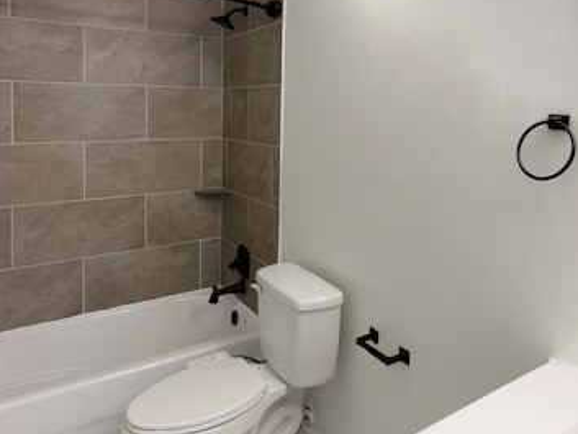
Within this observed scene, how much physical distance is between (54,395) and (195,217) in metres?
1.24

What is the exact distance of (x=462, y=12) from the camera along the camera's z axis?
136 cm

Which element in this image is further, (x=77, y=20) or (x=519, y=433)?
(x=77, y=20)

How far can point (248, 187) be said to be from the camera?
275cm

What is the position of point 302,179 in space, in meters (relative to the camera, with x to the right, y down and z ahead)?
(0.07, -0.17, 2.22)

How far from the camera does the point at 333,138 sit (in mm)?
1986

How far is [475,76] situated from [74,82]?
2.11 metres

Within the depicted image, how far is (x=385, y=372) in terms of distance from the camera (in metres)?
1.77

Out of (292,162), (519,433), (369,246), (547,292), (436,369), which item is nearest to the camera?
(519,433)

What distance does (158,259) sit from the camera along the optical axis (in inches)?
118

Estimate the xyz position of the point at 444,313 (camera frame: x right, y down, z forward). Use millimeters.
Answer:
(489, 301, 1482)

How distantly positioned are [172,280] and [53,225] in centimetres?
69

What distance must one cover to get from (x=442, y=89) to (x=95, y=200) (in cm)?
202

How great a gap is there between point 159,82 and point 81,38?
16.3 inches

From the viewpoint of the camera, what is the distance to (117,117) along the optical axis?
2786 millimetres

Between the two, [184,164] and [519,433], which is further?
[184,164]

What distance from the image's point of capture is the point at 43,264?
2725 millimetres

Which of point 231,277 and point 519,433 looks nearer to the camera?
point 519,433

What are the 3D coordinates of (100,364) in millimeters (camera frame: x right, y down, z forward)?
(-975, 784, 2826)

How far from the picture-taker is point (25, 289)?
2706 mm

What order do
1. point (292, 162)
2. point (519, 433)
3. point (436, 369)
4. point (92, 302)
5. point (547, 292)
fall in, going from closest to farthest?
point (519, 433)
point (547, 292)
point (436, 369)
point (292, 162)
point (92, 302)

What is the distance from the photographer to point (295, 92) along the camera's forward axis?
225 centimetres

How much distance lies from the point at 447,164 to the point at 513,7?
0.47m
